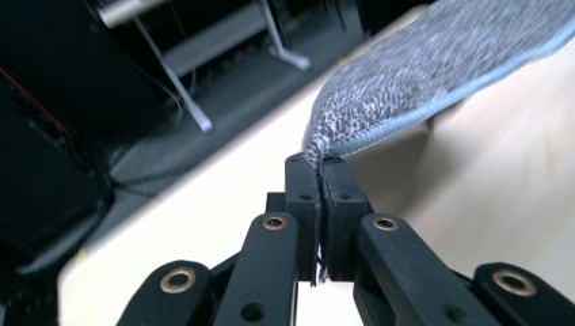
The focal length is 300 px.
Determine whether point [16, 198] is positioned farther from the camera than the cloth seen at [434, 75]. True or false?
true
How far does point [353, 25] lie from the point of view of this shot? Tell me briefly.
Roughly 2.25m.
At what distance from the camera does point [15, 251] appear? Tell me briefly.
Roughly 1.33m.
The cloth seen at [434, 75] to point [353, 25], how far? Tell me briefly.
Best guess: 2.41m.
Kindly provide the distance between point [16, 198] and point [15, 251]. Tell me briefly.
approx 0.25m
Does point [398, 90] sit beyond the 0.2m mark from the camera? True or false?
false
How far away does point [290, 67] sit from the point where this was shot? Tell me briefly.
2.09m from the camera.
Camera-wise, point [408, 90] or point [293, 95], which is closer? Answer in a sentence.
It's point [408, 90].
